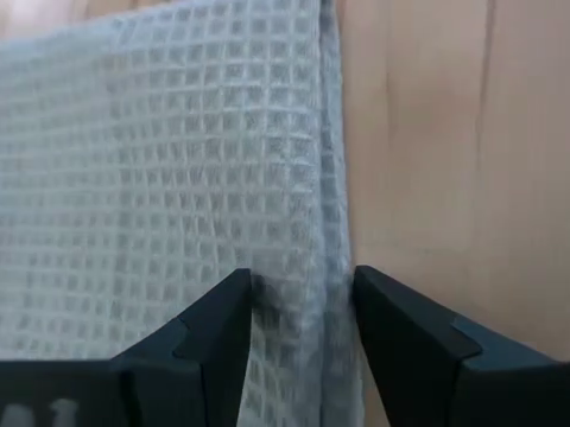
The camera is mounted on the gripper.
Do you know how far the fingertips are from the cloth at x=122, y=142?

84 millimeters away.

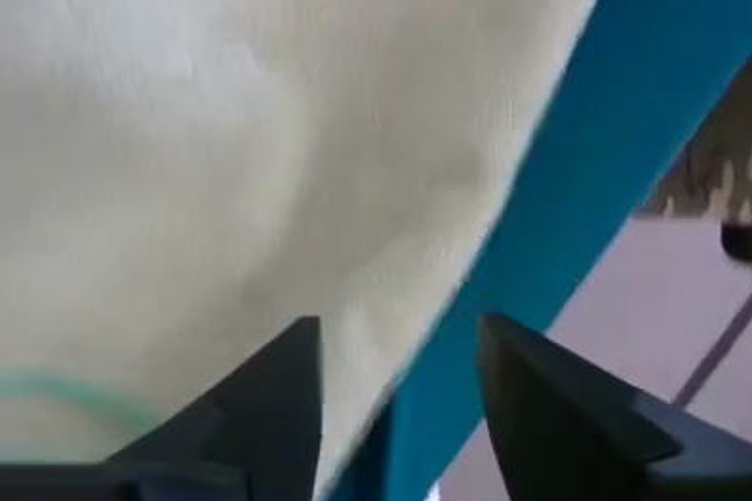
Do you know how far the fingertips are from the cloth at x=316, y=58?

70 millimeters away.

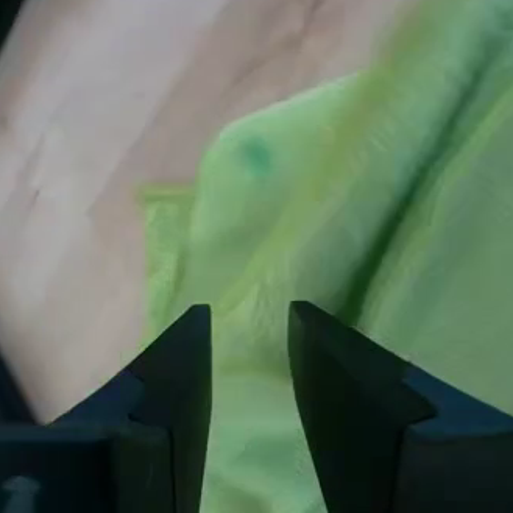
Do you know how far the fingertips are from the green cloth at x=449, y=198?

61 millimeters away.

